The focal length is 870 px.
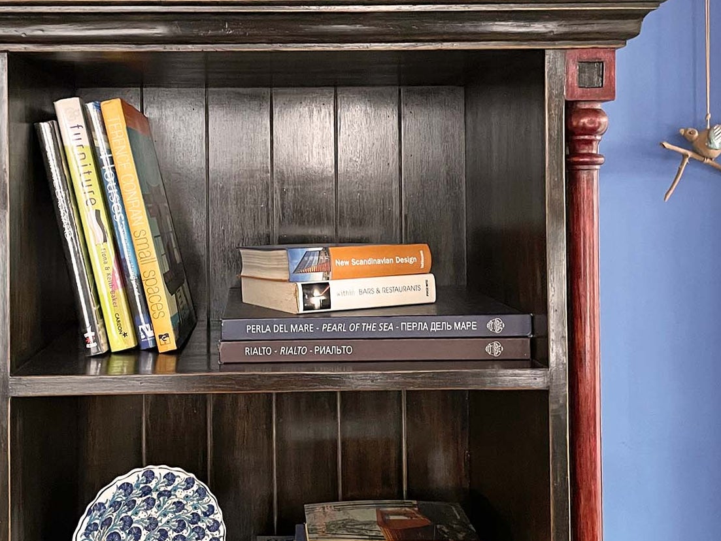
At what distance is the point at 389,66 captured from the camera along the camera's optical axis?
1.12 m

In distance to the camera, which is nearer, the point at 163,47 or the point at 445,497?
the point at 163,47

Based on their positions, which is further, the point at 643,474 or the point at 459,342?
the point at 643,474

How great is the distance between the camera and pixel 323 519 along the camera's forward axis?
1.22 metres

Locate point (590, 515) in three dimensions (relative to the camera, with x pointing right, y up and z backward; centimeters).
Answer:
(25, -27, -104)

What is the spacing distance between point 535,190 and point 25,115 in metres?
0.60

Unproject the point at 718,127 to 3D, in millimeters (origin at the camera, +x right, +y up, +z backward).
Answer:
(546, 222, -1393)

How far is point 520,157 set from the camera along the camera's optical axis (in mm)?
1075

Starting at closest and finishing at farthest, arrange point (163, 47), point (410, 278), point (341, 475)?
1. point (163, 47)
2. point (410, 278)
3. point (341, 475)

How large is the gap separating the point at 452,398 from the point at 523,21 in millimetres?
621

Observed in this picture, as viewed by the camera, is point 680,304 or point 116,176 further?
point 680,304

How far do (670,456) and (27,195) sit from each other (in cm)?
107

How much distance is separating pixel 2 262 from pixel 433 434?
0.71 m

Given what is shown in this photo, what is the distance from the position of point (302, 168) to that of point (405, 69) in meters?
0.25

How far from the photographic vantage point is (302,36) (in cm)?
94

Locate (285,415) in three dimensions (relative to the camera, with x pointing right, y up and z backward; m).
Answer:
(-0.12, -0.22, -1.34)

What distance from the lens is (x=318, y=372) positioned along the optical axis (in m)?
0.99

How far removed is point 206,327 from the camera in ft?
4.13

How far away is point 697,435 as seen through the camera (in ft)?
4.85

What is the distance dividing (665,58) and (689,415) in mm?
567

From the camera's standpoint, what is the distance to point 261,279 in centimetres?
114

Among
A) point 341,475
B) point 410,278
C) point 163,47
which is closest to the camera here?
point 163,47

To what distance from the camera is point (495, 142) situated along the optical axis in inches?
46.2
